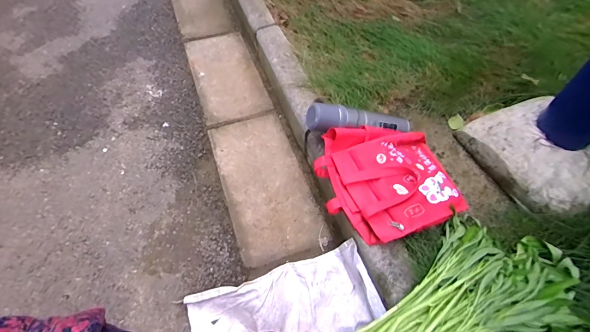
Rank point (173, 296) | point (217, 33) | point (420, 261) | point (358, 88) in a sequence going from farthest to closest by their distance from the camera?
point (217, 33) → point (358, 88) → point (173, 296) → point (420, 261)

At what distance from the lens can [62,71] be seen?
1238mm

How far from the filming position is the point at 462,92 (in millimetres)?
1020

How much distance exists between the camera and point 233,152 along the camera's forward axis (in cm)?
100.8

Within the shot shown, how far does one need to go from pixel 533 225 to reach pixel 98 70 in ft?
4.869

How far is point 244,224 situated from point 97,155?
1.748 feet

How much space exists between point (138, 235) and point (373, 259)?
0.601 m

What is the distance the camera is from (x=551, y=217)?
2.502 feet

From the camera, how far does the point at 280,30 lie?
3.771ft

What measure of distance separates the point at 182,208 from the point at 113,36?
935 mm

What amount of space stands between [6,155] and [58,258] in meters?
0.444

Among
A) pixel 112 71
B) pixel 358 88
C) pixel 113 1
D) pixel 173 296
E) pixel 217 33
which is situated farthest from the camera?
pixel 113 1

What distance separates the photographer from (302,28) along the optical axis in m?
1.226

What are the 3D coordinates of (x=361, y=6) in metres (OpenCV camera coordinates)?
(0.273, -0.651, 1.327)

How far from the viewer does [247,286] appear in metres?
0.712

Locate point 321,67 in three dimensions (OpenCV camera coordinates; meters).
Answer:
(0.088, -0.322, 1.062)

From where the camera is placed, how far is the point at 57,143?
104.0cm

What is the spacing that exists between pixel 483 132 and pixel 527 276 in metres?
0.409

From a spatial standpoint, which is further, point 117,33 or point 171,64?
point 117,33

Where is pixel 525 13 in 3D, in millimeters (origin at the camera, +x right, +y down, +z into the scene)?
(836, -553, 1177)

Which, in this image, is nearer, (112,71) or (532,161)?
(532,161)

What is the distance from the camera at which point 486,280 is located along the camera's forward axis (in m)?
0.608
